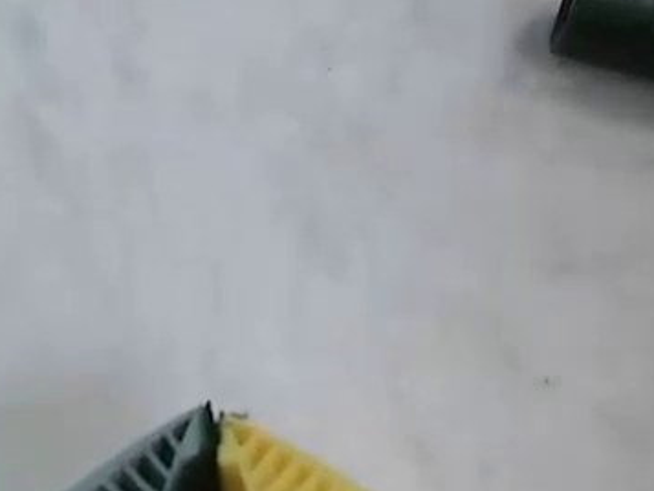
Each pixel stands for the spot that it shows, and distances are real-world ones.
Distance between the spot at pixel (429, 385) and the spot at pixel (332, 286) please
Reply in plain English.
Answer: I get 0.027 metres.
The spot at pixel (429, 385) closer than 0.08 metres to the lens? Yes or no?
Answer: No
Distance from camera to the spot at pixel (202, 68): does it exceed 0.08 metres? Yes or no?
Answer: Yes
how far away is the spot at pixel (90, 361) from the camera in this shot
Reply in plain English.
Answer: The camera is 0.158 metres from the spot at pixel (90, 361).
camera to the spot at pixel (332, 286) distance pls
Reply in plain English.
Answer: It's about 0.164 metres away.
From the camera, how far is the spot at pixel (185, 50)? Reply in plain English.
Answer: Roughly 0.179 metres.
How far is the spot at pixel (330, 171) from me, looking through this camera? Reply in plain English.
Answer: 0.172 metres or so.
